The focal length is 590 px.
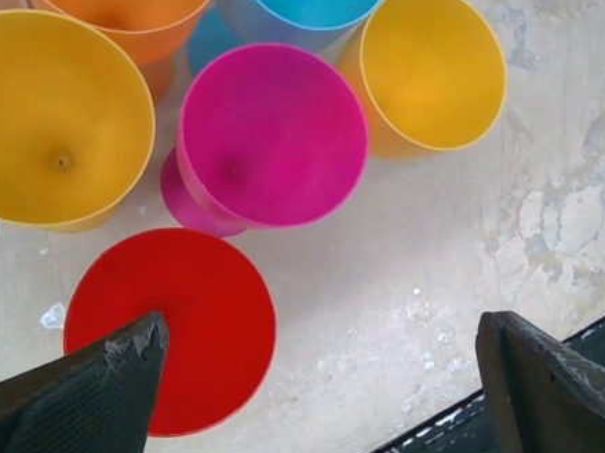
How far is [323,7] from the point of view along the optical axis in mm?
341

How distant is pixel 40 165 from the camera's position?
32.6 centimetres

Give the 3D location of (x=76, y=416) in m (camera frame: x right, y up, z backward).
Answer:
(-0.038, -0.033, -0.106)

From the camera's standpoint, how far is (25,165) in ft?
1.030

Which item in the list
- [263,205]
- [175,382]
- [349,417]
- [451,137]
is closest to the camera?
[175,382]

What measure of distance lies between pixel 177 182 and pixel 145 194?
1.17 inches

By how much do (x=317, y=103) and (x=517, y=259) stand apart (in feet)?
0.909

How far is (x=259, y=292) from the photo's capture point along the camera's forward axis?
0.258m

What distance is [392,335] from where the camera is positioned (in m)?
0.452

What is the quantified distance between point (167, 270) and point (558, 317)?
0.376 metres

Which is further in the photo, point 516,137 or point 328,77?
point 516,137

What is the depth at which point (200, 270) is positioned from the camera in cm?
26.0

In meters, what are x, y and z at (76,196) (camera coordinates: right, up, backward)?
(-0.115, 0.016, -0.317)

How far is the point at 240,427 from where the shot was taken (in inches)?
16.31

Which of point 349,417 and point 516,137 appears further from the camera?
point 516,137

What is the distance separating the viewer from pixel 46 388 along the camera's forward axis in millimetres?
98

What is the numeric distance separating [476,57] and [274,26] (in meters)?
0.114

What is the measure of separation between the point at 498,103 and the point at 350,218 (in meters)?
0.172

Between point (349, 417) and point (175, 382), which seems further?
point (349, 417)

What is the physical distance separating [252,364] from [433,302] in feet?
0.794

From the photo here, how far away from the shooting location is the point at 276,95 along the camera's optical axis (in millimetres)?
303

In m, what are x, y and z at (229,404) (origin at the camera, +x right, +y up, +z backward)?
(-0.029, -0.073, -0.249)

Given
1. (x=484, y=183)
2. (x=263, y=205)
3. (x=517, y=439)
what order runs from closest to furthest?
(x=517, y=439) < (x=263, y=205) < (x=484, y=183)
